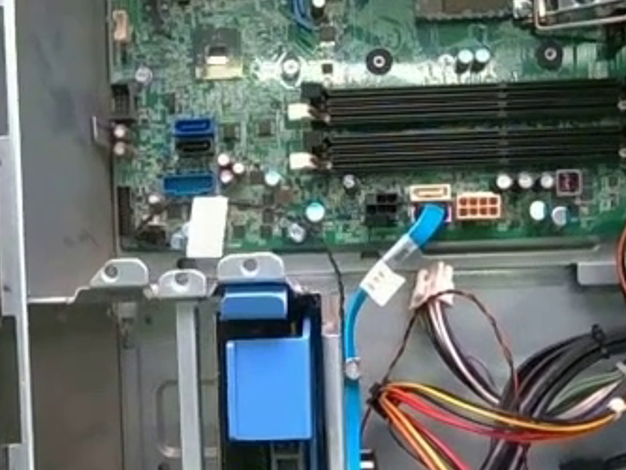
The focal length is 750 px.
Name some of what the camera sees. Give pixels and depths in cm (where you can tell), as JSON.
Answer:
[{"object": "disk", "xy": [269, 390], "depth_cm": 18.8}, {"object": "blue cable", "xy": [354, 403]}]

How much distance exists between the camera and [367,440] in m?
0.33

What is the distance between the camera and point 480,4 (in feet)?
1.10

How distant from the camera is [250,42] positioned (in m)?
0.34

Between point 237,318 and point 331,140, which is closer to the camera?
point 237,318

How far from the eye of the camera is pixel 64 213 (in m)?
0.28

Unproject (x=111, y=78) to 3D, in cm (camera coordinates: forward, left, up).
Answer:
(34.0, 9.0, 6.9)

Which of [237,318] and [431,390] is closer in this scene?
[237,318]

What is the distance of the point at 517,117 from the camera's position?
32.7 cm

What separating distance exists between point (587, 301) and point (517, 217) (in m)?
0.05

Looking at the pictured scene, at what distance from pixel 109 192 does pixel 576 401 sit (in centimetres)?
22.3

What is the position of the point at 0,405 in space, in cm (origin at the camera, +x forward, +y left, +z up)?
(17.9, 7.7, -4.2)

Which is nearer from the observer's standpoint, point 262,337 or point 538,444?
point 262,337

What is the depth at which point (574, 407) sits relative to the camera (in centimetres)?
31.2

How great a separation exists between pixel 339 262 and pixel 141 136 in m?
0.10

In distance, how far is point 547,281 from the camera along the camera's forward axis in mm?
335

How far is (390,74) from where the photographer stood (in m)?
0.34

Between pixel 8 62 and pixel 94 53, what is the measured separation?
5.64 inches
